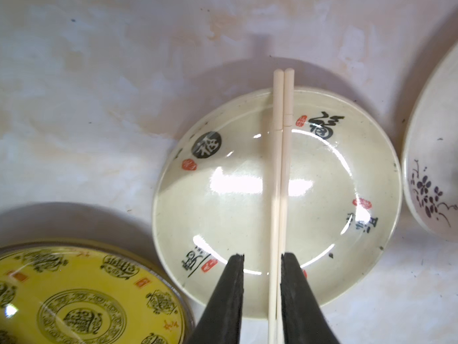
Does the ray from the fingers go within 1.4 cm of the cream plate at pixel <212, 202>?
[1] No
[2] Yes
1
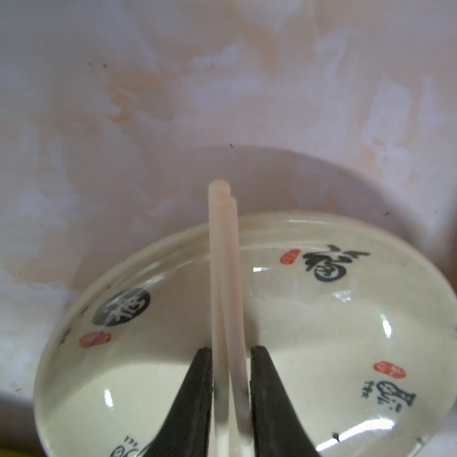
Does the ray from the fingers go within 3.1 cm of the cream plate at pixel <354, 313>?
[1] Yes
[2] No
2
